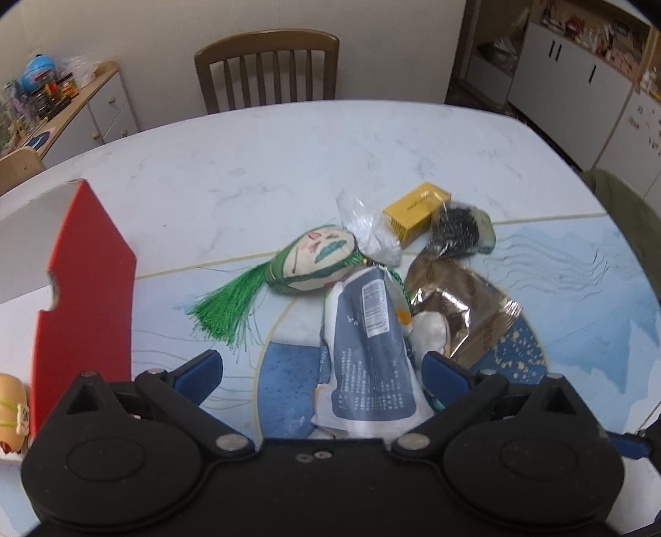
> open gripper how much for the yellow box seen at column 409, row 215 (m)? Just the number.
0.036
